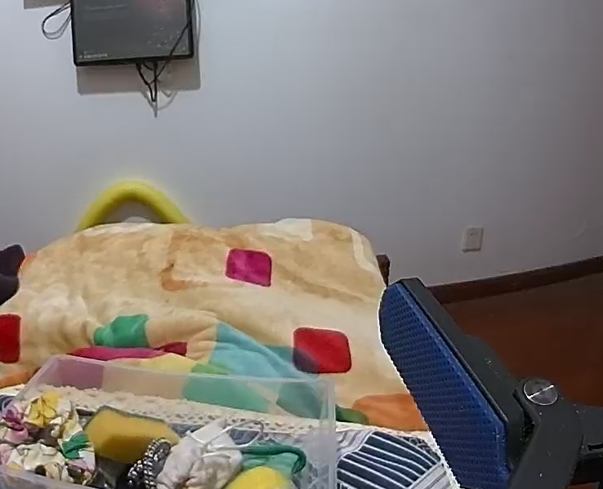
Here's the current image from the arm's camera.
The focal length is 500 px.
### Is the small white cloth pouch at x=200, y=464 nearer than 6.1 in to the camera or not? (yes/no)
No

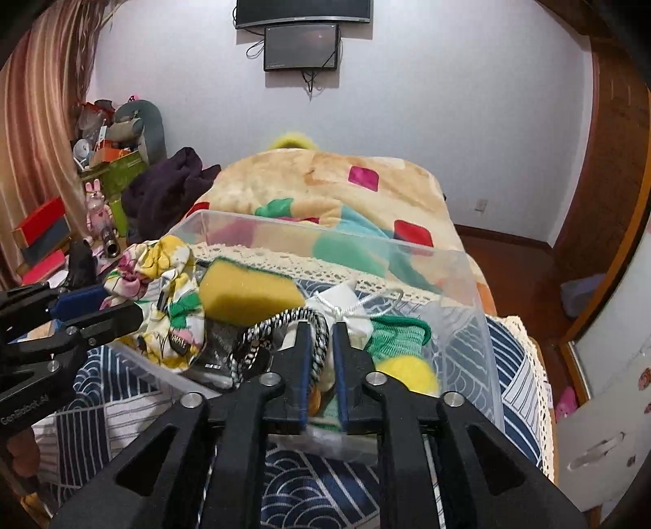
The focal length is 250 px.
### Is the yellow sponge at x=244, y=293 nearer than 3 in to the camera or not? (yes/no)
No

